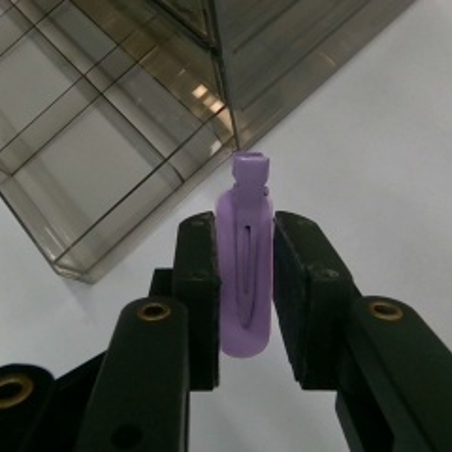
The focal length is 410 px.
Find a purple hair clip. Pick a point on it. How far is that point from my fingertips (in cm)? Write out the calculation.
Where the fingertips would meet: at (244, 257), depth ≈ 11.2 cm
Purple hair clip: at (245, 258), depth ≈ 10.0 cm
Forward = object depth − fingertip depth = 10.0 − 11.2 = -1.2 cm
Right of the fingertips ≈ -0.1 cm
Down from the fingertips ≈ 0.0 cm
Distance = √(forward² + right² + down²) = √((-1.2)² + (-0.1)² + 0.0²) = 1.2 cm
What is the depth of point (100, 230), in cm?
19.7
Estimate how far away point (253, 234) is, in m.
0.100
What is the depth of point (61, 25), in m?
0.238
